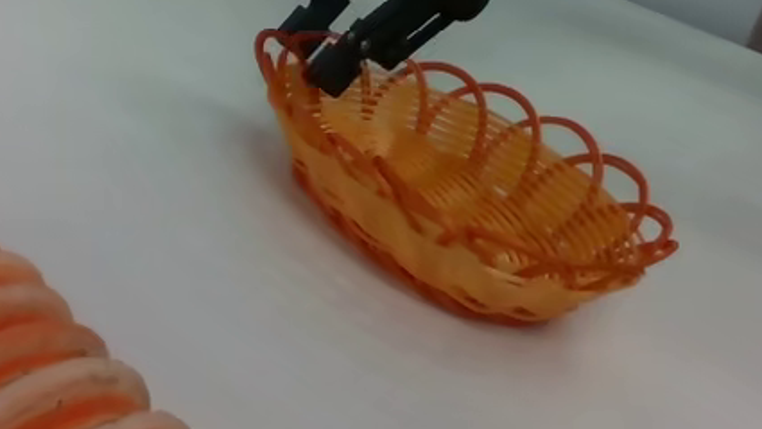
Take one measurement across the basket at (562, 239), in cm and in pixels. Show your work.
Physical span ≈ 14.9 cm
Opposite edges: (268, 83), (635, 283)
Apparent span = √((635 - 268)² + (283 - 83)²) = 418 px
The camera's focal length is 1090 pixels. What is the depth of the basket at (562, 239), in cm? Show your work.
Depth = focal length · physical span / apparent span = 1090 · 14.9 / 418 = 38.9 cm
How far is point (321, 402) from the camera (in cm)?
30.3
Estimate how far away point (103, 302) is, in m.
0.318
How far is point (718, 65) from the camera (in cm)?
74.0
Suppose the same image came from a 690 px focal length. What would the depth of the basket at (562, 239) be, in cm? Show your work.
Depth = focal length · physical span / apparent span = 690 · 14.9 / 418 = 24.6 cm
